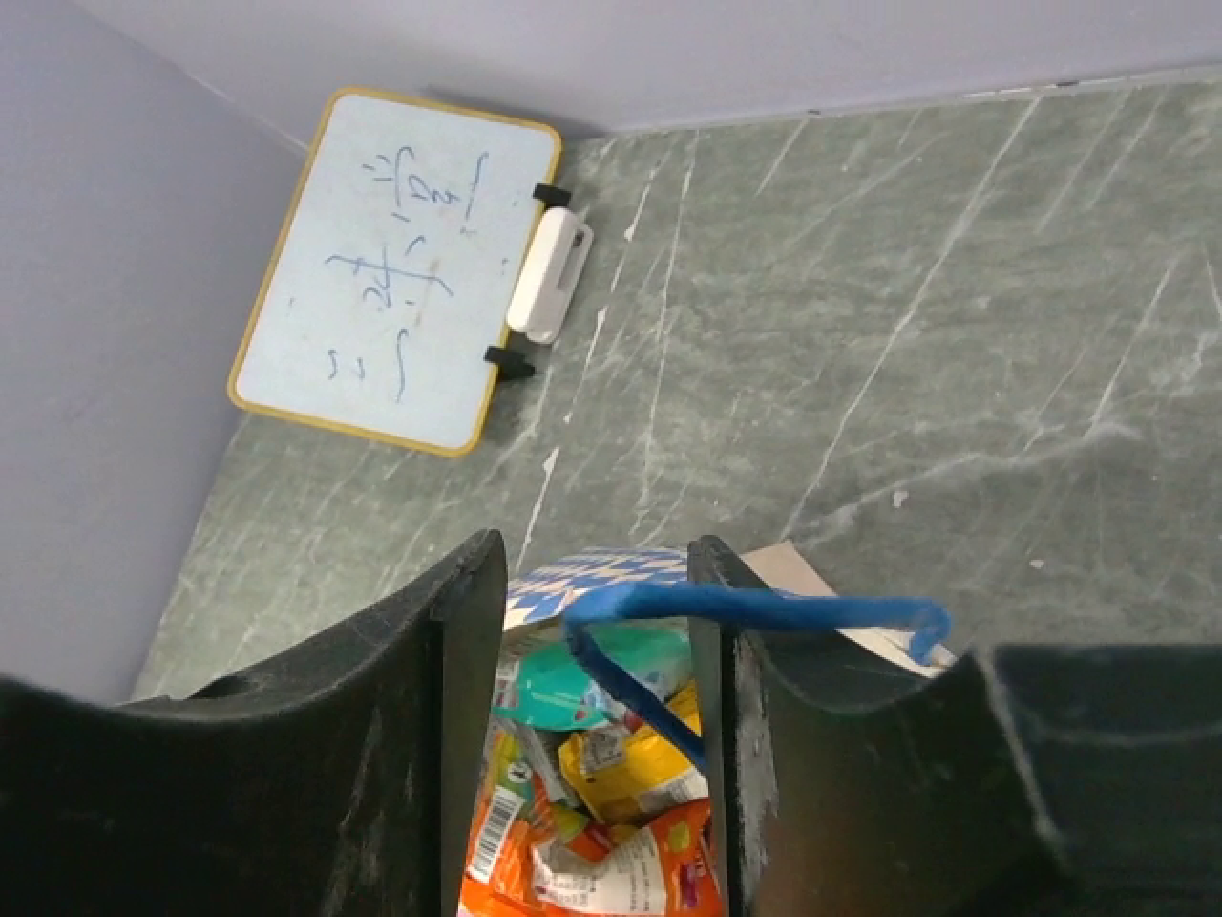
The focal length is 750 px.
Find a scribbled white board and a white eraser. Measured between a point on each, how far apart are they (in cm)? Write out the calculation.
Scribbled white board: pixel (400, 270), depth ≈ 61.9 cm
White eraser: pixel (547, 274), depth ≈ 58.8 cm
Difference in the image plane ≈ 12.5 cm
Depth difference = 61.9 - 58.8 = 3.1 cm
Total distance = √(difference in the image plane² + depth difference²) = √(12.5² + 3.1²) = 12.9 cm
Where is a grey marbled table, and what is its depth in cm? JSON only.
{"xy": [915, 289], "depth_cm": 44.8}
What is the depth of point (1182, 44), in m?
0.39
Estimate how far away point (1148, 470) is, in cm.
35.6
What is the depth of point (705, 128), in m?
0.58
